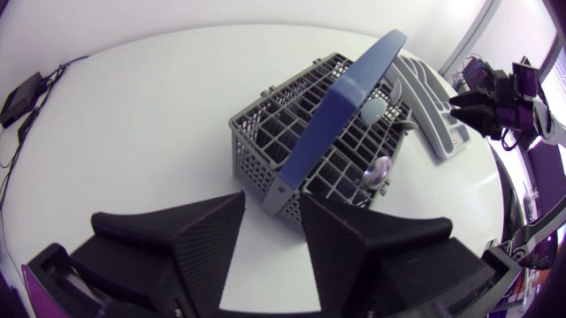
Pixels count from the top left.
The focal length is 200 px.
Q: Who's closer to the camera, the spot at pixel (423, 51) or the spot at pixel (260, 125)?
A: spot at pixel (260, 125)
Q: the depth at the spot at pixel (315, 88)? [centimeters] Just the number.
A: 22.9
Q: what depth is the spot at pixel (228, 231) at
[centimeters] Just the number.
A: 8.5
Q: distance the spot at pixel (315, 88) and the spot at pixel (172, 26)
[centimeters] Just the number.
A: 47.0
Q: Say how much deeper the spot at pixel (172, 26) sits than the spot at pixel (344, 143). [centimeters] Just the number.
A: 23.8
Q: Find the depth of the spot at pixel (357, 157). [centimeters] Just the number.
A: 19.0
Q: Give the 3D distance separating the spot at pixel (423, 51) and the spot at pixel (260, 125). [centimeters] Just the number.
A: 126.5
